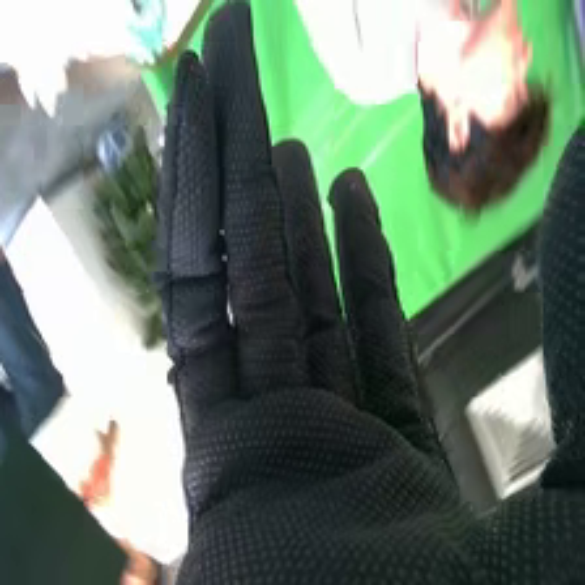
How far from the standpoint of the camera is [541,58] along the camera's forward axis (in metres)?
1.00

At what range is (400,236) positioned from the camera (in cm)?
128.4

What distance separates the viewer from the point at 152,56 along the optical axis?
257 millimetres

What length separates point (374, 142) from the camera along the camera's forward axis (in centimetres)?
121.4

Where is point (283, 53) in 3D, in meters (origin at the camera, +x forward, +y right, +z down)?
(1.172, -0.049, -0.530)

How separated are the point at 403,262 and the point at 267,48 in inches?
30.20

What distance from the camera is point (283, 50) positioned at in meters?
1.17

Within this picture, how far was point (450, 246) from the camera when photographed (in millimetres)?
1294

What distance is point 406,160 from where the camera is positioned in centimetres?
122.2

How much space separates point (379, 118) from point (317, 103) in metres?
0.26

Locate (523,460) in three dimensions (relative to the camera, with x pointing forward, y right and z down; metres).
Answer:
(1.538, 1.200, 0.506)

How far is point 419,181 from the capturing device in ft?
4.07

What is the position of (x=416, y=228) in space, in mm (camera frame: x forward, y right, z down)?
(1277, 525, -150)

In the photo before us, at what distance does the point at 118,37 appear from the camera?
244mm

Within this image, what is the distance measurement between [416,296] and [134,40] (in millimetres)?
1294

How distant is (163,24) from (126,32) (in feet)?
0.10
